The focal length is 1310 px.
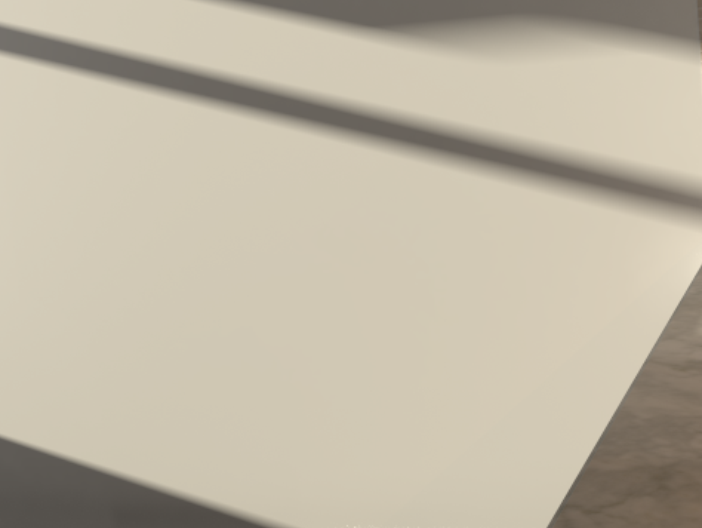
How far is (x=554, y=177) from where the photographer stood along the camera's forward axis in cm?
422

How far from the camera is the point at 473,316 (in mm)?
4399

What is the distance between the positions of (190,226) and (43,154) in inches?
25.0

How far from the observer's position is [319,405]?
4.65m

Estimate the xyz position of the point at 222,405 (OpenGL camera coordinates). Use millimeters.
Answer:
(-456, -505, -4788)

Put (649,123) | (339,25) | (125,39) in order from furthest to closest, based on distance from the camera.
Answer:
(125,39), (339,25), (649,123)

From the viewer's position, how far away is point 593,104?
13.6 feet

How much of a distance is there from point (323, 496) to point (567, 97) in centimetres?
166

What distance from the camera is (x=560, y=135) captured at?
4.19 meters

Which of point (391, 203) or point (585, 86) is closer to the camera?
point (585, 86)

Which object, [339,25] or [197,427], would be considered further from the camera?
[197,427]

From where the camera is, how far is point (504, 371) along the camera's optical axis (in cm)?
439

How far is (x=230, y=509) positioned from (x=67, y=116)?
1542 mm

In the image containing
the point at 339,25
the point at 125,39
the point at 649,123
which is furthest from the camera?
the point at 125,39

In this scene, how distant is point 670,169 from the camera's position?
4.09 meters

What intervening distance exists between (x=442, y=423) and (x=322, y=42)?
4.47 feet

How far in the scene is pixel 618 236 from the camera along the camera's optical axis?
4.18 m

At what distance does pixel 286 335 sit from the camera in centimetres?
466

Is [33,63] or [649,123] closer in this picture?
[649,123]

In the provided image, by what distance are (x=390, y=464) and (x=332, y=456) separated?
8.5 inches

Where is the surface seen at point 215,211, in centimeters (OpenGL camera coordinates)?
(-48, 19, -468)

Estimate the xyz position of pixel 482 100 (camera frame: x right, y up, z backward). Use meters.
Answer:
(0.43, 0.54, -4.27)

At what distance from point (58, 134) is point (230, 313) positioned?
919 mm
